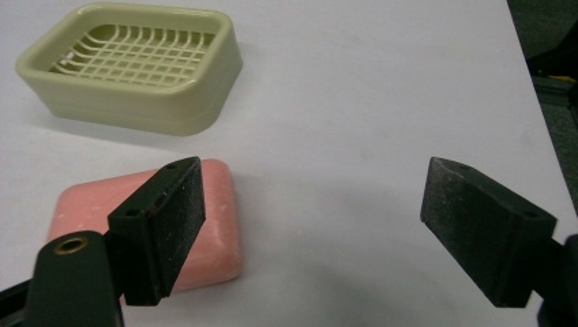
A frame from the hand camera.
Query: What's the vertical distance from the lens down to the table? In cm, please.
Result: It's 14.0 cm up.
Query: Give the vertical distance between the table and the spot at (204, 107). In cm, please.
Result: It's 1.5 cm up.
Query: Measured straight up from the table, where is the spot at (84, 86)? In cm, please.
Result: Its height is 3.0 cm.
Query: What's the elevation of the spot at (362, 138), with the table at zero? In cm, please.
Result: Its height is 0.0 cm.
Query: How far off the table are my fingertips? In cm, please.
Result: The drop is 4.2 cm.
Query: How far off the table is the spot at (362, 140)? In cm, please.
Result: Its height is 0.0 cm.
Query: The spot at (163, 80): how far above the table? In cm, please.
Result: Its height is 1.5 cm.
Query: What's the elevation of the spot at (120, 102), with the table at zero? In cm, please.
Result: It's 2.2 cm up.
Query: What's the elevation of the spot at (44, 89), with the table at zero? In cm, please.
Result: Its height is 2.4 cm.
